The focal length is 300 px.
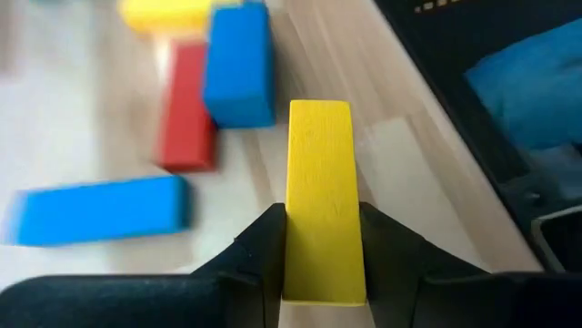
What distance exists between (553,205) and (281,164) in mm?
122

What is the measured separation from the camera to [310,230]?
0.10 metres

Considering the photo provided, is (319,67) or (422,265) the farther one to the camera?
(319,67)

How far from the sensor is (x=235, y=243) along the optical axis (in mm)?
72

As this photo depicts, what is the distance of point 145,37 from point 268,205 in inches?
5.39

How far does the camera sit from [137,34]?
0.19m

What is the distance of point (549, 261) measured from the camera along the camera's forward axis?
0.376 feet

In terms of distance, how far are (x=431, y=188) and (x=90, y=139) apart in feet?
0.58

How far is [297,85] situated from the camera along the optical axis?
0.16 meters

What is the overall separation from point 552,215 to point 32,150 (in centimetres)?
24.9

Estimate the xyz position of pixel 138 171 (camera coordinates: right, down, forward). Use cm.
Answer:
(-7.9, 0.3, 14.9)

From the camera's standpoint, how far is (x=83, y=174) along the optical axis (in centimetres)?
15.1

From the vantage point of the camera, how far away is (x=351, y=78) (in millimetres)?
163

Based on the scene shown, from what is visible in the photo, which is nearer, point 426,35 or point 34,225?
point 34,225

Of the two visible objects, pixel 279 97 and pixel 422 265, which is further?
pixel 279 97

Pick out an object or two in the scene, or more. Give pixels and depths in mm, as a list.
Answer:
- small yellow oblong wooden block (319, 182): 104 mm

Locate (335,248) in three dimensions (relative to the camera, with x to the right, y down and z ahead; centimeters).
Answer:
(1.3, 2.6, 9.2)

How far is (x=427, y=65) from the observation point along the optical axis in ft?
0.54
